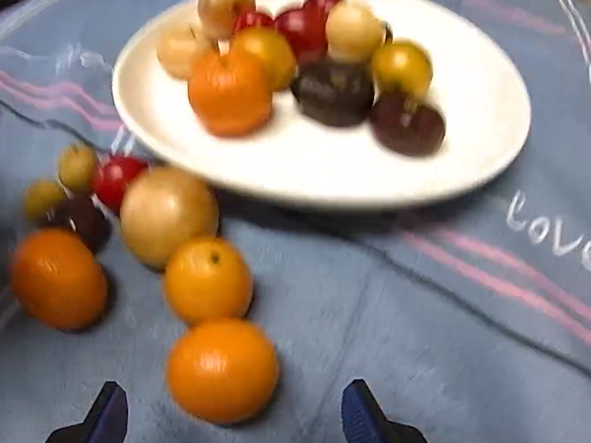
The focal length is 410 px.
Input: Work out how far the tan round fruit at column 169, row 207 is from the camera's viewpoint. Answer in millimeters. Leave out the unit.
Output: 169
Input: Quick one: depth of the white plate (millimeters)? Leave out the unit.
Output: 206
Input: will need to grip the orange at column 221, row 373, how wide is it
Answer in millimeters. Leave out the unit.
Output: 39
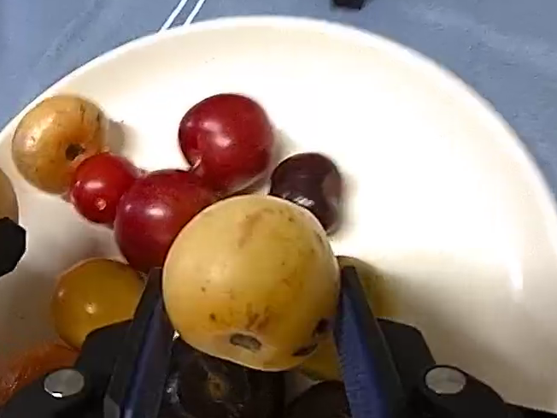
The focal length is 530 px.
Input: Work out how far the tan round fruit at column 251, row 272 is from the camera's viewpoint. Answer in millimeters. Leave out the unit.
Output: 97
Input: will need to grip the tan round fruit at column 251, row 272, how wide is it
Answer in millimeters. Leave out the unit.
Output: 36
